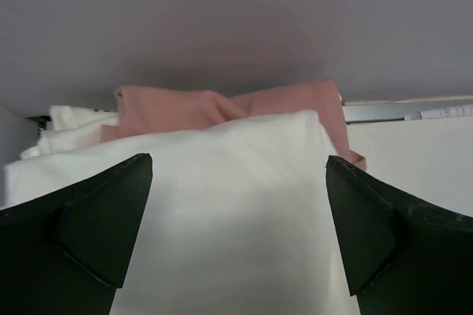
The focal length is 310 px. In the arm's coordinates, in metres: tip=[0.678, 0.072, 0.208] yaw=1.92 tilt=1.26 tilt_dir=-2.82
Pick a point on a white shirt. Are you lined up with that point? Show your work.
White shirt: pixel (230, 204)
Spot straight below the gripper: (232, 186)
Gap right in the image ≈ -0.001 m
Gap up in the image ≈ -0.010 m
Image right, in the arm's axes = (cos(yaw), sin(yaw)) = (cos(1.92), sin(1.92)) = (-0.342, 0.940)
Image up, in the arm's axes = (-sin(yaw), cos(yaw)) = (-0.940, -0.342)
Move = gap right × image right + gap up × image up = -0.001 × (-0.342, 0.940) + (-0.010) × (-0.940, -0.342) = (0.010, 0.002) m
Target = tip + move = (0.678, 0.072) + (0.010, 0.002) = (0.688, 0.074) m
Length of the move = √(0.010² + 0.002²) = 0.010 m
Lined up (within 0.02 m)? 0.010 < 0.02, so yes
